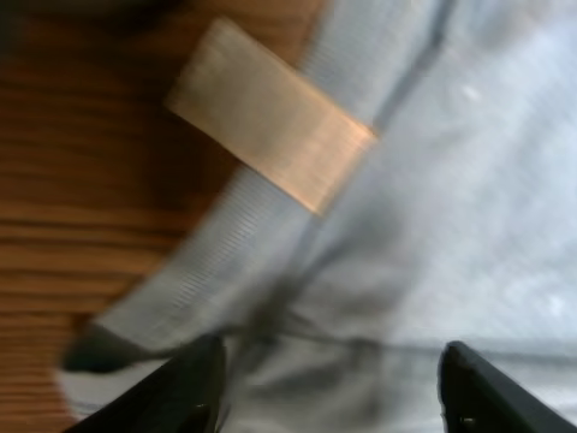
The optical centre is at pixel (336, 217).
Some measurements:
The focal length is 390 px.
> How far is the neck tag from the closed-fingertip point along each camera axis (x forward, y right, z down)? Report x, y, z in cm, measured from the fingertips.
(0.9, -1.6, -6.1)
